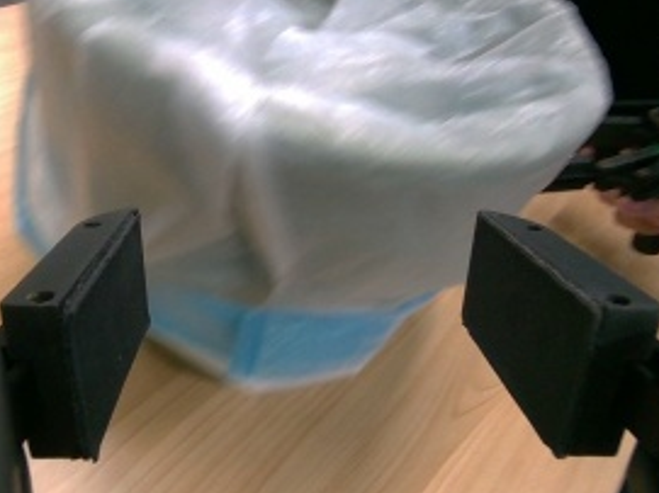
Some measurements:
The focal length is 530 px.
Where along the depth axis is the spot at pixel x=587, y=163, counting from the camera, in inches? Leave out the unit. 14.6
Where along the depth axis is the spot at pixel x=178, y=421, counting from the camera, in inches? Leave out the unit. 10.8
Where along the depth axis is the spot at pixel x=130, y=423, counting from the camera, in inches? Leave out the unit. 10.4
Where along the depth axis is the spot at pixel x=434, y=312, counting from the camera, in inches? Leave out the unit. 14.9
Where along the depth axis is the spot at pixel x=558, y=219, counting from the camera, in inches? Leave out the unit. 19.4
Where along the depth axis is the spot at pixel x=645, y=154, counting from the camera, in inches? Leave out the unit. 14.0
